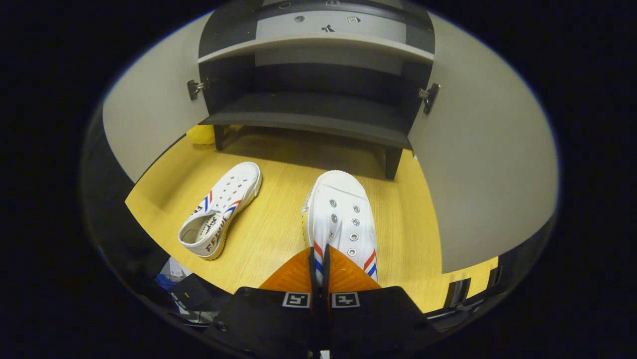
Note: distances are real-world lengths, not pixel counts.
distance point (446, 122) to point (351, 142) - 12.2 inches
3D dist point (310, 261) to point (364, 250) - 2.5 inches
point (310, 261) compared to point (331, 181), nearer - point (310, 261)
